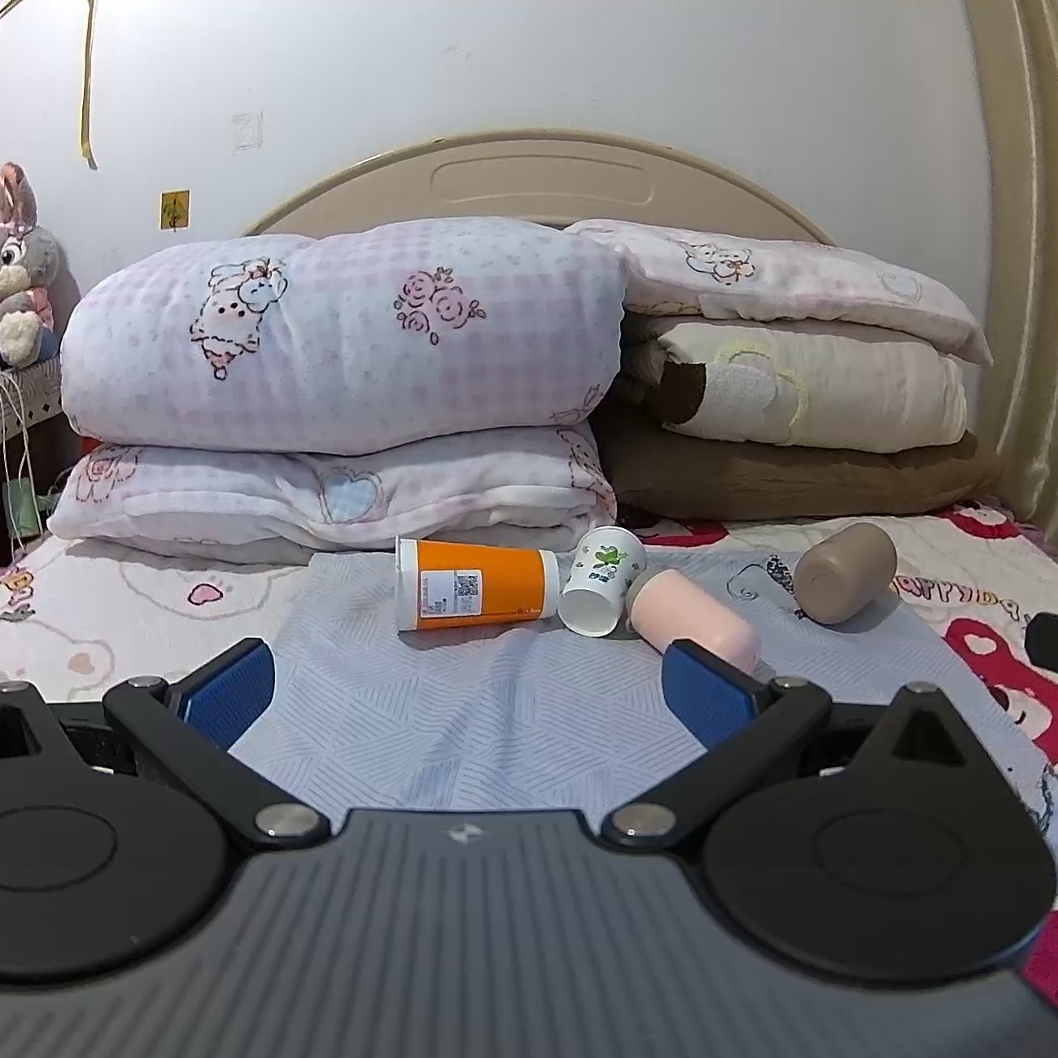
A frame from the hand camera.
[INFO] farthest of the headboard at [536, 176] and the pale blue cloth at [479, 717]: headboard
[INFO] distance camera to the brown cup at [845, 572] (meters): 0.466
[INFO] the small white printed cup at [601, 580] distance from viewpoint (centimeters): 49.9
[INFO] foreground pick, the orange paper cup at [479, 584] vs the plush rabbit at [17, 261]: orange paper cup
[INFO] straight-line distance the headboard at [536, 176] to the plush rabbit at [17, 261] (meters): 1.145
